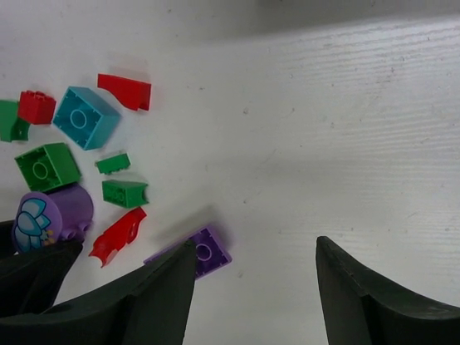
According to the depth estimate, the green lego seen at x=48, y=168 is 0.247 m from the camera.
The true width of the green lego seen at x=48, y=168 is 0.038 m.
